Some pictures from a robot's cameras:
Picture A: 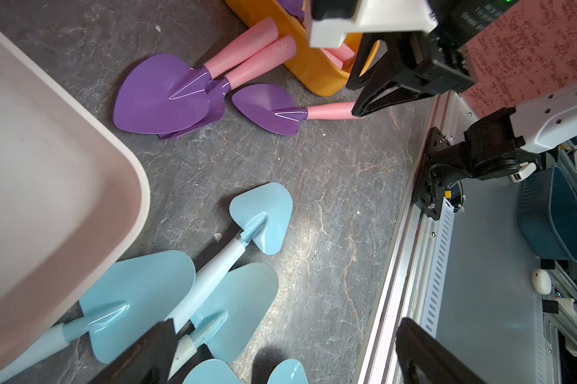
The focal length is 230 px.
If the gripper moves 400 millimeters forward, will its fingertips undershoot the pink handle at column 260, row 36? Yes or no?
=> No.
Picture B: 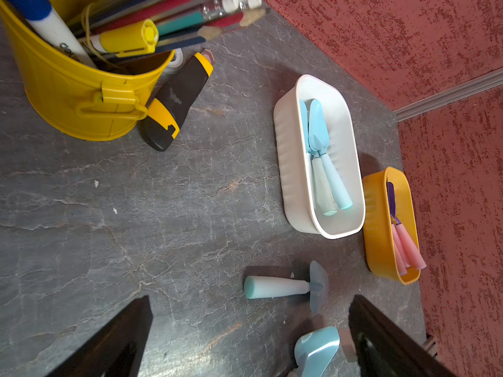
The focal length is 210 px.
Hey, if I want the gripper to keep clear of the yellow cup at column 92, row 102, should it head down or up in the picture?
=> Down.
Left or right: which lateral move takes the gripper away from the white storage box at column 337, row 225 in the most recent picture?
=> Left.
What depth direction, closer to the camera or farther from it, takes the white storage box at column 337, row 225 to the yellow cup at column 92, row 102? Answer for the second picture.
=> Closer.
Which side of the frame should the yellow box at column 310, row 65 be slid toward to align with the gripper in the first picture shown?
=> Left.
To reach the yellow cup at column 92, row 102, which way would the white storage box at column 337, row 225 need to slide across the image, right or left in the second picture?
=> Left.
